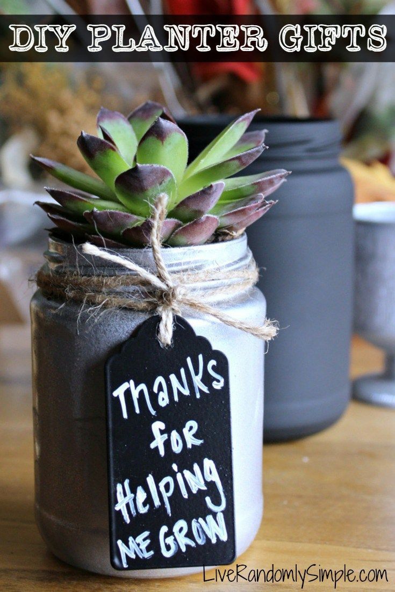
[request] How broad is the black chalkboard tag located at (170, 452) in cm? Number only.
[reply] 4.3
[request] How broad is the silver painted mason jar located at (85, 410) in cm? Number only.
[reply] 8.8
[request] What's the biggest dimension of the succulent plant located at (158, 170) in cm? Number only.
[reply] 8.6
[request] Estimate the physical length of the black chalkboard tag located at (170, 452) from the picture. Measure in cm. Number only.
[reply] 8.8
[request] Length of the twine bow located at (174, 289) in cm? Number only.
[reply] 7.2
